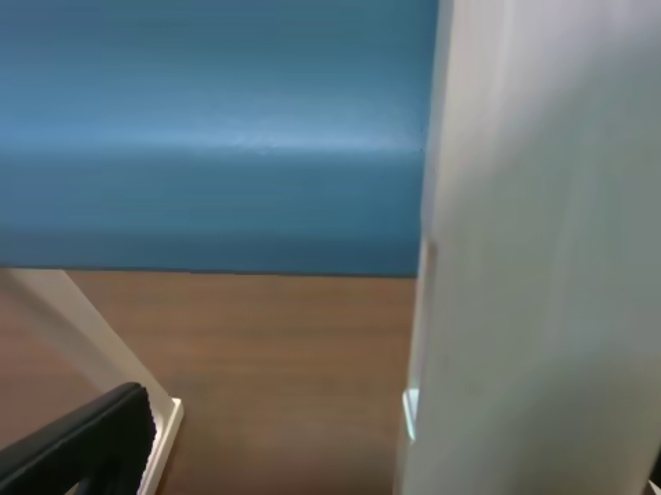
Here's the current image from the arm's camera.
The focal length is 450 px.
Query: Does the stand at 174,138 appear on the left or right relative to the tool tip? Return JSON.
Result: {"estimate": "left"}
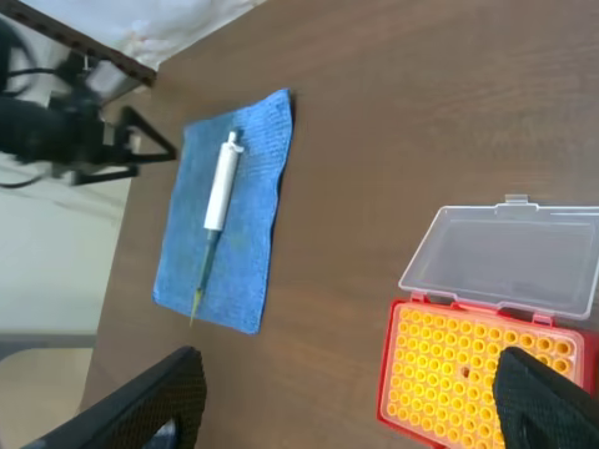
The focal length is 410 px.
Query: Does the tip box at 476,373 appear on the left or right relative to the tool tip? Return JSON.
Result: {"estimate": "right"}
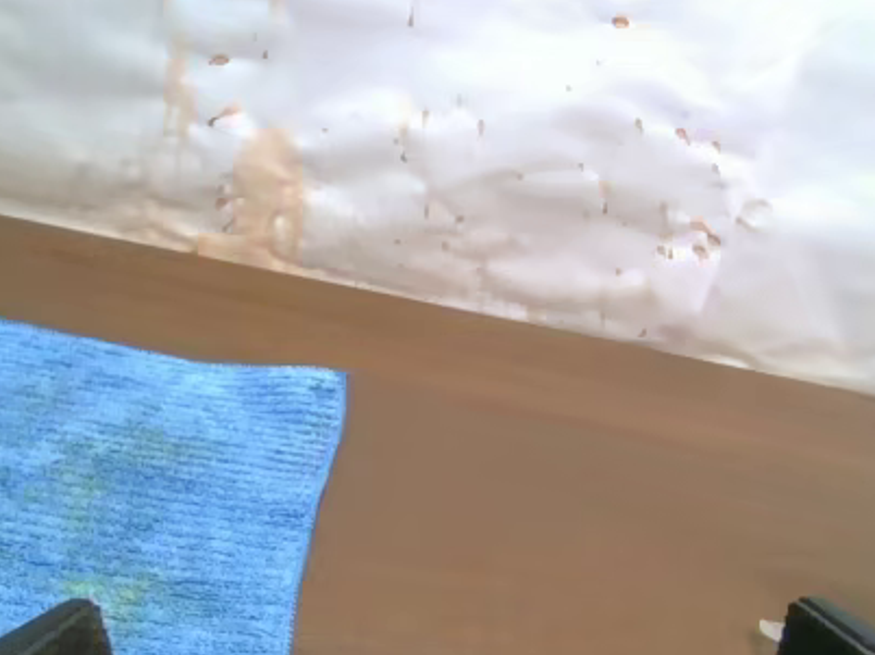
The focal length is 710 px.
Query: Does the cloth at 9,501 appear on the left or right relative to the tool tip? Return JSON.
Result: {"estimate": "left"}
